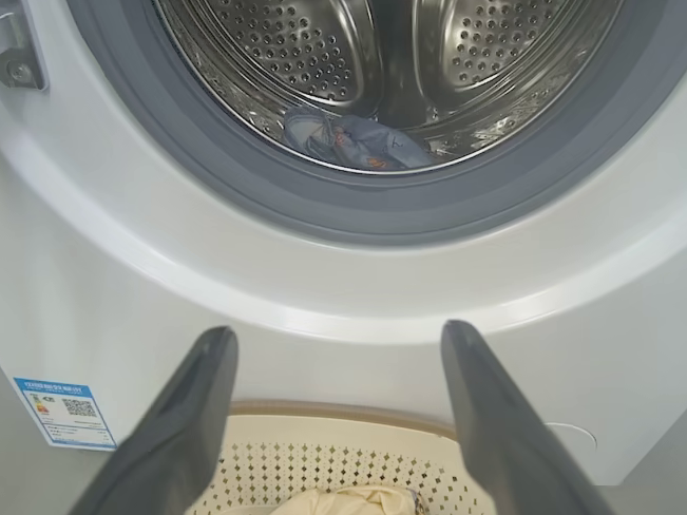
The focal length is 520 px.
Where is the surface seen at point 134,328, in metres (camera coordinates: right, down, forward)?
(-0.151, 0.052, 0.382)

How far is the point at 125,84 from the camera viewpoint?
27.8 cm

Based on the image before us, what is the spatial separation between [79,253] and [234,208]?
4.13 inches

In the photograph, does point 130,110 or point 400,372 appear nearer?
point 130,110

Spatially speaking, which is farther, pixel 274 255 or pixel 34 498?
pixel 34 498

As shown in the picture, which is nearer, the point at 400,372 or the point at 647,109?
the point at 647,109

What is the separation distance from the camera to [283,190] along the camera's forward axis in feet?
1.068

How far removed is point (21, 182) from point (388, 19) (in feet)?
1.266

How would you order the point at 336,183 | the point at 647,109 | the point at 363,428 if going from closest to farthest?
the point at 647,109, the point at 336,183, the point at 363,428

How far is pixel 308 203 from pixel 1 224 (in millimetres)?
192

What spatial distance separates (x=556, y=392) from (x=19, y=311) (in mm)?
407

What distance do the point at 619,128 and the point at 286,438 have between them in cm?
34.0

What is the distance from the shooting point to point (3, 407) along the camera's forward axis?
21.77 inches

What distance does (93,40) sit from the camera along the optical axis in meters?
0.262

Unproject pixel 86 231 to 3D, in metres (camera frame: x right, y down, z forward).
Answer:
(-0.160, -0.016, 0.327)

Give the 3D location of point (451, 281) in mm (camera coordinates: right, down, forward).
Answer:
(74, 17, 359)

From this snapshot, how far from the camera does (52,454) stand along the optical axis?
52.1 cm

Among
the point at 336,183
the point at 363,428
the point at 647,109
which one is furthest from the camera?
the point at 363,428

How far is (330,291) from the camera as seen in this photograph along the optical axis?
1.219 ft

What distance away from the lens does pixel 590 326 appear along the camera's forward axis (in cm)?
35.7

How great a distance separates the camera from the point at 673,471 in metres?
0.542

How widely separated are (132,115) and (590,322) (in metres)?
0.318

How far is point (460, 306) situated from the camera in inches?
14.66
